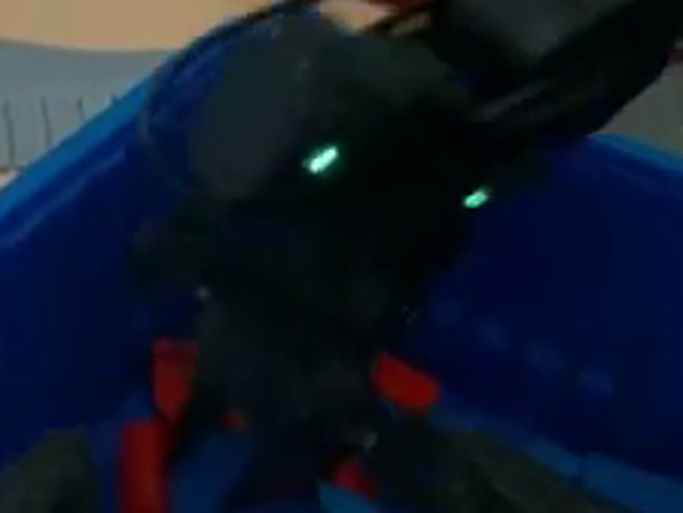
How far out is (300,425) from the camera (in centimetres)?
41.3

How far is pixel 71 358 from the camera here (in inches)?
20.02

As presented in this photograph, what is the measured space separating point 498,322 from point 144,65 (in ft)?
1.641

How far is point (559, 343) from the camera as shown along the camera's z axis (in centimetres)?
58.7

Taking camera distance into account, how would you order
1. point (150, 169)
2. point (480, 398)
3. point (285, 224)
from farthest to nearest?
1. point (480, 398)
2. point (150, 169)
3. point (285, 224)

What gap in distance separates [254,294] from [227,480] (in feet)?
0.646

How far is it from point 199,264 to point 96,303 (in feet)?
0.328

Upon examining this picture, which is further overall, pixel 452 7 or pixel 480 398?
pixel 480 398

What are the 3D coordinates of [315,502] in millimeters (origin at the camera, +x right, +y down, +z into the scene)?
(-16, 143, 573)

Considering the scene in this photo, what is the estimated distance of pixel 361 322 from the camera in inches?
15.62

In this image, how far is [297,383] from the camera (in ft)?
1.278

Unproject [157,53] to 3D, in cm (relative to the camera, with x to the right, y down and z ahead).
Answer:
(-18.3, -19.9, 96.5)

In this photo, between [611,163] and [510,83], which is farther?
[611,163]

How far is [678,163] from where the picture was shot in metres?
0.524

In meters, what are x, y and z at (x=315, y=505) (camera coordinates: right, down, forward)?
(-0.016, 0.144, 0.572)

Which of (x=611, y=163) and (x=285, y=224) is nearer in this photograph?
(x=285, y=224)

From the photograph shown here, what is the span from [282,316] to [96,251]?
0.139m

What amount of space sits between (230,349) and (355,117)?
125 mm

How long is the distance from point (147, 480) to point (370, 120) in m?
0.274

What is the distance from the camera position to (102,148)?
47.1 centimetres

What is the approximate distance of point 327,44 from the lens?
0.352 meters

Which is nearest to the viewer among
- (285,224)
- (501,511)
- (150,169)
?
(501,511)

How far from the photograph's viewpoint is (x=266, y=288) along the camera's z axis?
40.9cm
